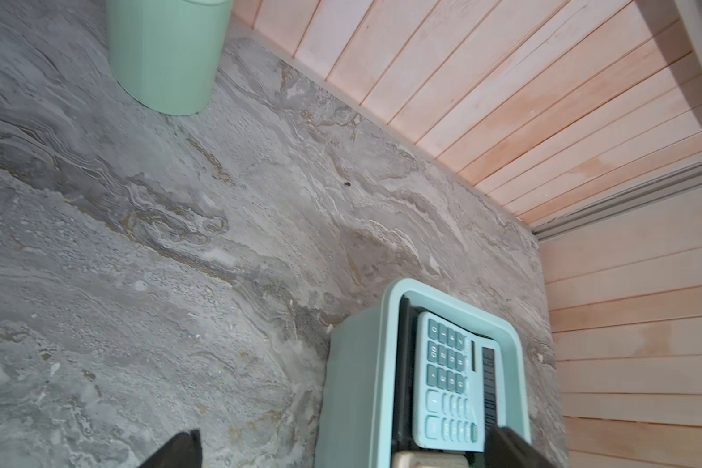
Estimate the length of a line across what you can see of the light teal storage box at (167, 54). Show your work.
Actual span ≈ 11.0 cm
Opposite edges: (109, 54), (220, 54)
Apparent span = 220 - 109 = 111 px
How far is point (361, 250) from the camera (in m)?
0.45
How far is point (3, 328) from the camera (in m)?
0.23
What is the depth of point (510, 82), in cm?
51.9
